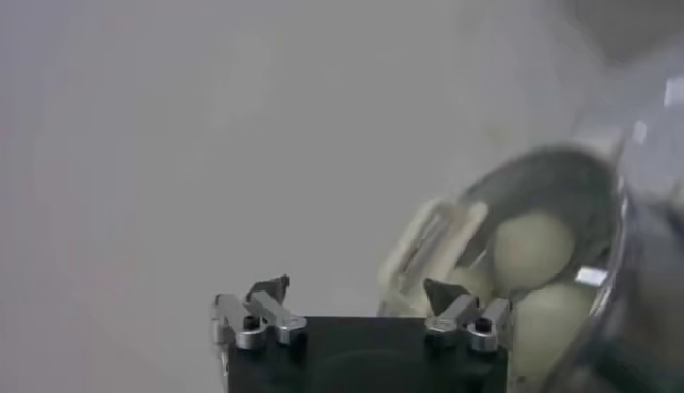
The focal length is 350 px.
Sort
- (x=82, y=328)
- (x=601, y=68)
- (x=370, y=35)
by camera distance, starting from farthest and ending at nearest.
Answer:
1. (x=601, y=68)
2. (x=370, y=35)
3. (x=82, y=328)

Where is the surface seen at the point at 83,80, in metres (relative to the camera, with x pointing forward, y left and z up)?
(0.553, 0.409, 0.193)

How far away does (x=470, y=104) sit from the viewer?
695mm

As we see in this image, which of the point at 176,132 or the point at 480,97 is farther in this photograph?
the point at 480,97

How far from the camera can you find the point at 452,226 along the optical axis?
1.216ft

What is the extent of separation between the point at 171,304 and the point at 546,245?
0.53m

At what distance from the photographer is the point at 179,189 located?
57.0cm

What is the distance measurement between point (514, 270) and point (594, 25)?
0.68 metres

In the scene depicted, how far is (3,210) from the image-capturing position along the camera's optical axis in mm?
524

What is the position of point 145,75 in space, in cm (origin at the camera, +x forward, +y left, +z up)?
(57.1, 32.1, 20.7)

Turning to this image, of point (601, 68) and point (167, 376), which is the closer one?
point (167, 376)

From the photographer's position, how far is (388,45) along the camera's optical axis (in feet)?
2.19

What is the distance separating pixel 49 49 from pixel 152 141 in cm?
20.6

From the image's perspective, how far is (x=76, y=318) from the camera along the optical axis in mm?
531

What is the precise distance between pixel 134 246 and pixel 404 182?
464 mm

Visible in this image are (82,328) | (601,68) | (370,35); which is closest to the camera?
(82,328)

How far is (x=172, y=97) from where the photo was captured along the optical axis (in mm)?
577

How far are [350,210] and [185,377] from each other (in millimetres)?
375

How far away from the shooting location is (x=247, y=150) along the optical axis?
596mm

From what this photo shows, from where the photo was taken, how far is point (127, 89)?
1.853 ft

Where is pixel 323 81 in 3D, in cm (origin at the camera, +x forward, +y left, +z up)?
(63.6, 3.4, 21.7)

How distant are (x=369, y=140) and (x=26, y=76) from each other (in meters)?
0.55
